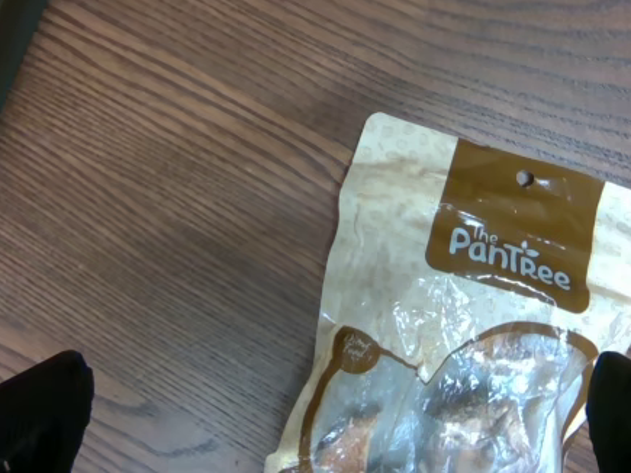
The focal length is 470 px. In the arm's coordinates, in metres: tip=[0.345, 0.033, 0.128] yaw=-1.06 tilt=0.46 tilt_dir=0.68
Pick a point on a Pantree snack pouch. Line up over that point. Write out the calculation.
Pantree snack pouch: at (509, 263)
Where the gripper would land: (351, 286)
Gap right in the picture ≈ 0.067 m
Gap up in the picture ≈ 0.013 m
Picture right, in the arm's axes = (cos(yaw), sin(yaw)) = (cos(-1.06), sin(-1.06)) = (0.489, -0.872)
Picture up, in the arm's axes = (-sin(yaw), cos(yaw)) = (0.872, 0.489)
Move = gap right * picture right + gap up * picture up = 0.067 * (0.489, -0.872) + 0.013 * (0.872, 0.489) = (0.044, -0.052) m
Target = tip + move = (0.345, 0.033) + (0.044, -0.052) = (0.389, -0.019) m
Length of the move = sqrt(0.044^2 + (-0.052)^2) = 0.068 m
Lined up to begin with (within 0.02 m)? 0.068 >= 0.02, so no
